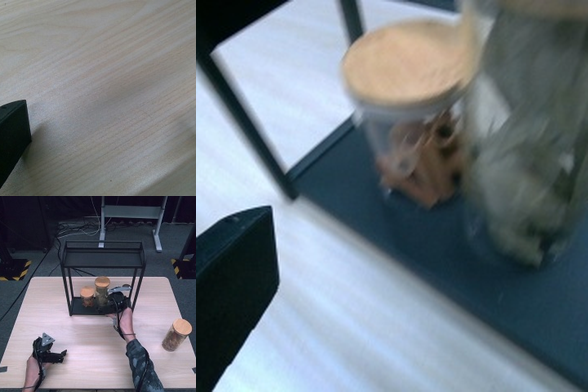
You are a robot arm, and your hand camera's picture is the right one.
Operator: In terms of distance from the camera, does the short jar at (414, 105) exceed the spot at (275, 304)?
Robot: No
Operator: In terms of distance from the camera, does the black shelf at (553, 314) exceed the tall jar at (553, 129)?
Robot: Yes
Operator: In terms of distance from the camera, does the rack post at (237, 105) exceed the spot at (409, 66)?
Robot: Yes
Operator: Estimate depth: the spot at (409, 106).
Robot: 15.9 cm
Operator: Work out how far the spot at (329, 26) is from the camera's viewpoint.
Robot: 42.1 cm
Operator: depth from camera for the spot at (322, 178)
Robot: 25.7 cm
